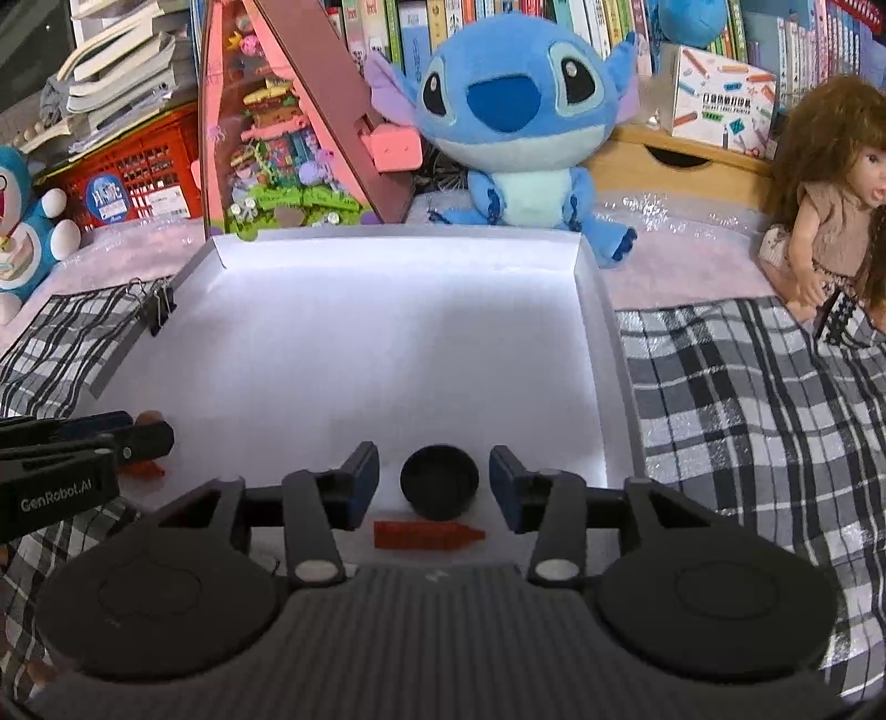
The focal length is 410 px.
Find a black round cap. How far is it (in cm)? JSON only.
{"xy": [439, 482], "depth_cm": 17.1}
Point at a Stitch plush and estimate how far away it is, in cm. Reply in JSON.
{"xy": [515, 128], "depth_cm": 23.1}
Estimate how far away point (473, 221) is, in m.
0.30
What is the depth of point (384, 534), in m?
0.16
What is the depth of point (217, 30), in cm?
19.3
